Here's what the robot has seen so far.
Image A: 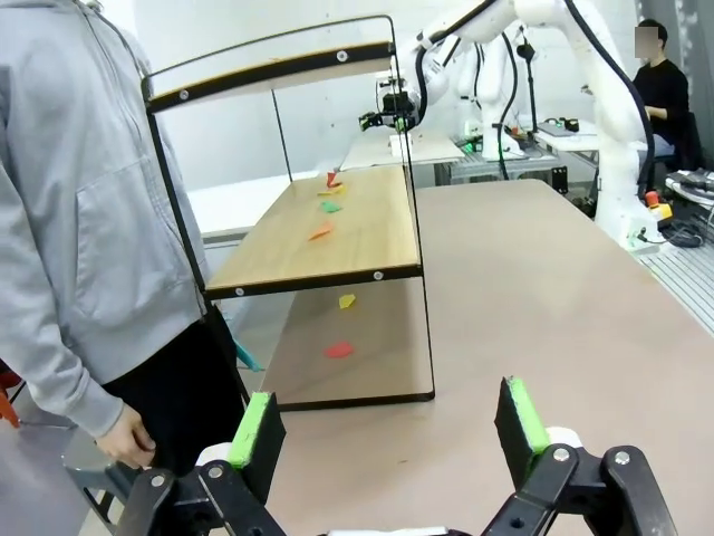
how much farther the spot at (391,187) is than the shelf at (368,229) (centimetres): 13
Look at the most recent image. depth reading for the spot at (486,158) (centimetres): 196
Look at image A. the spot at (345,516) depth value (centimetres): 30
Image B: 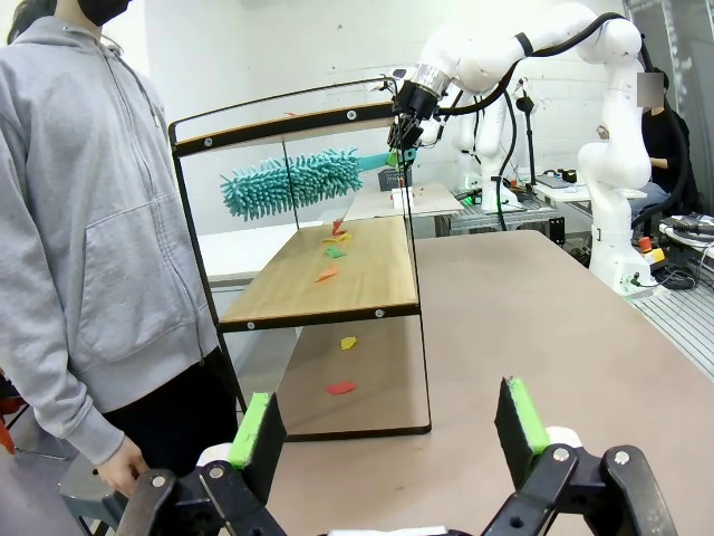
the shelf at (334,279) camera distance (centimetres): 45
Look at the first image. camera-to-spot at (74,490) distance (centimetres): 119
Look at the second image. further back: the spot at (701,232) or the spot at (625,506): spot at (701,232)
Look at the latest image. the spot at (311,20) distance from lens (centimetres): 317
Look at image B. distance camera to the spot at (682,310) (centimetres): 78
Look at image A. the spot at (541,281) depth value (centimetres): 58
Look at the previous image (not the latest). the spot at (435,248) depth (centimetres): 74
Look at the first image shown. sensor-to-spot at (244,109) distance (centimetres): 299
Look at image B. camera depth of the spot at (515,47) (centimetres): 69
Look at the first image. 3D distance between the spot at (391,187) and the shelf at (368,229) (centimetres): 16
